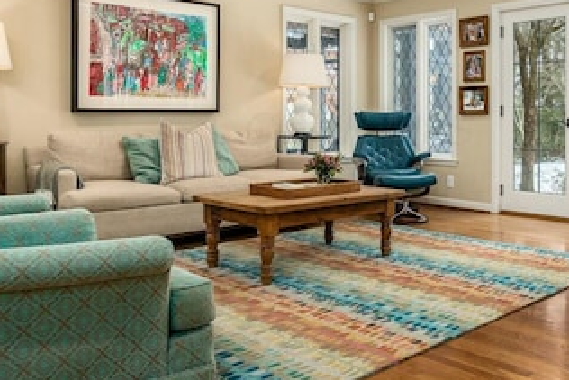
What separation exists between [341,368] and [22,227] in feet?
4.41

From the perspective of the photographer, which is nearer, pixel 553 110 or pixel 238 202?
pixel 238 202

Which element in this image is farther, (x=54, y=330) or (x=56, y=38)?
(x=56, y=38)

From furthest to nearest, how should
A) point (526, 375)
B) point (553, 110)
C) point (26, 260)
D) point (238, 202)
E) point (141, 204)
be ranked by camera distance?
point (553, 110)
point (141, 204)
point (238, 202)
point (526, 375)
point (26, 260)

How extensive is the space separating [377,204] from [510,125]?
245cm

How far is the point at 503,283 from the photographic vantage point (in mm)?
3443

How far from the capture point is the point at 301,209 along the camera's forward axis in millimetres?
3620

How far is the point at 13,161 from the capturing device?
472cm

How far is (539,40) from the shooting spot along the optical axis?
5.46 metres

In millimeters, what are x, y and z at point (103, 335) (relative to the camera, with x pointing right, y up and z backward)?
(-502, -405, -1842)

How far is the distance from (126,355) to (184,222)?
2.73 m

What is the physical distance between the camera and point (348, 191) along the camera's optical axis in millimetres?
4028

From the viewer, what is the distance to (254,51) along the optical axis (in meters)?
5.93

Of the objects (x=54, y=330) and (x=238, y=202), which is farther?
(x=238, y=202)

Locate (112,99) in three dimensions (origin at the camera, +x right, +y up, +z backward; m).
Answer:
(-1.38, 0.75, -5.08)

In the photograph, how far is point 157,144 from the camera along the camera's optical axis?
4.96m

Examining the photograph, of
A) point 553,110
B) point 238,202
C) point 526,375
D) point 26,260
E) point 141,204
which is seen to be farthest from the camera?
point 553,110

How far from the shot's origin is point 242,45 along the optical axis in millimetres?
5838

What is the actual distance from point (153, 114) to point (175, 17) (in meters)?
0.87

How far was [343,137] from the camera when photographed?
688cm

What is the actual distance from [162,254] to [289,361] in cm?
88

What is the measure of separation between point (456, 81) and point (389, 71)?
3.12 feet

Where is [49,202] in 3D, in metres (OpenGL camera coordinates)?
(-1.10, -0.05, -3.04)
